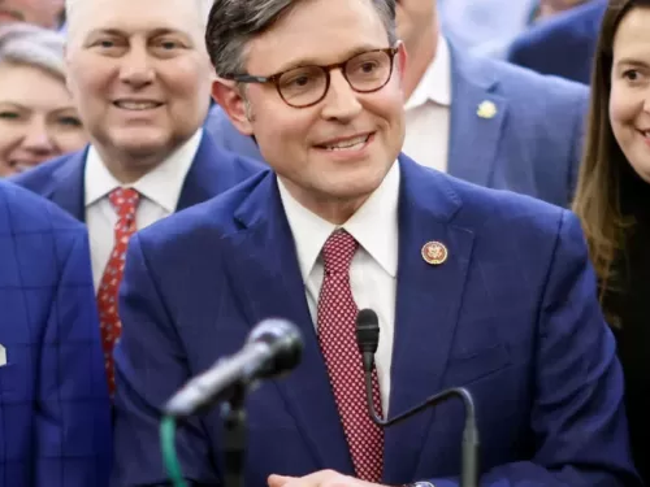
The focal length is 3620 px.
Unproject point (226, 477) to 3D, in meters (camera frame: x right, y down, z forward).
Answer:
(-0.14, 0.34, 5.23)

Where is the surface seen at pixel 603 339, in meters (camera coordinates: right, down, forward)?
(0.57, 0.20, 7.39)

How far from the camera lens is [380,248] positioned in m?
7.43

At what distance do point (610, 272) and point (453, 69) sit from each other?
2066 millimetres

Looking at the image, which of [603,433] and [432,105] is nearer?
[603,433]

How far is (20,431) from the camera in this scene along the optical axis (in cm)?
761

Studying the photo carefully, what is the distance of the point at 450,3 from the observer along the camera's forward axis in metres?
14.7

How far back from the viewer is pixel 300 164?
290 inches

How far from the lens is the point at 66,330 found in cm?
776

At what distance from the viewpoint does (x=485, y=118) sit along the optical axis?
1019cm

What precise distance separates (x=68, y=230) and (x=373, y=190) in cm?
87

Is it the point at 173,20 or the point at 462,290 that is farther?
the point at 173,20

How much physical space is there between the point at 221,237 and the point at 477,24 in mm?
7455

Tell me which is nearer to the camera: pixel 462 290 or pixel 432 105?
pixel 462 290

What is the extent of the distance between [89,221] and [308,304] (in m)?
2.14

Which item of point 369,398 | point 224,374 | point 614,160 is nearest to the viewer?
point 224,374

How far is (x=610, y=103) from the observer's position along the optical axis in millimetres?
8998

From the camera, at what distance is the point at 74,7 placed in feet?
31.7

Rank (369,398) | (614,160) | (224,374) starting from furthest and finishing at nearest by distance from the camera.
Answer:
(614,160), (369,398), (224,374)

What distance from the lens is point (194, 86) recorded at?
955 centimetres

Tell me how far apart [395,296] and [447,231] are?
0.67ft

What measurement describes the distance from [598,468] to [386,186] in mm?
800

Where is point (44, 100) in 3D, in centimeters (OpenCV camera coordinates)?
(-92, -47, 1187)
